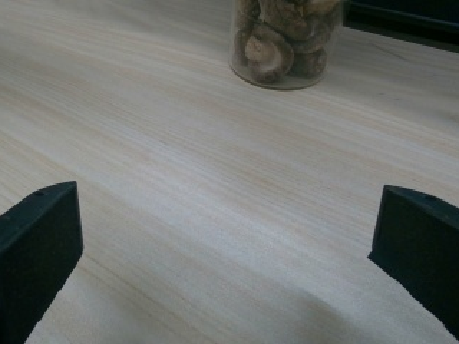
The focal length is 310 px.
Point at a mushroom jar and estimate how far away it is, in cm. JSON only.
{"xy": [286, 30], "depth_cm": 16.7}
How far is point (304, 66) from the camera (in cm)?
18.0
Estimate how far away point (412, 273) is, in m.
0.077
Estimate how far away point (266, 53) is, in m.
0.178
